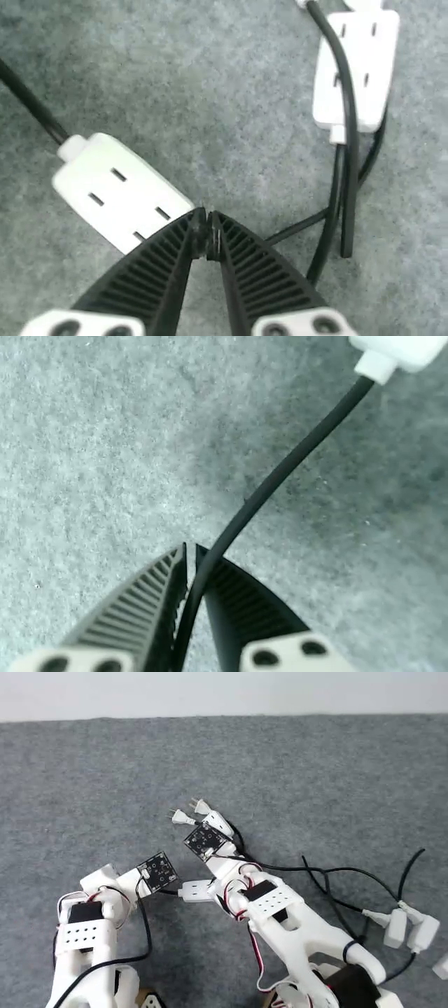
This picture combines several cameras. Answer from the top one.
Measured from the camera, the white socket block located at [119, 193] is 0.127 meters away.
Looking through the camera, the surface at [390, 212] is about 0.157 meters away.
The z-distance from the camera to the surface at [231, 283] is 0.092 meters.
The distance from the camera to the surface at [47, 181] comes out to 0.137 meters.
From the lens, the surface at [220, 69] is about 0.152 meters away.
Between the surface at [392, 247] and the surface at [233, 265], the one lying at greater depth is the surface at [392, 247].
The surface at [231, 283] and the white socket block located at [119, 193] are 0.060 meters apart.
The estimated depth of the surface at [17, 141] from the camera is 0.136 meters.
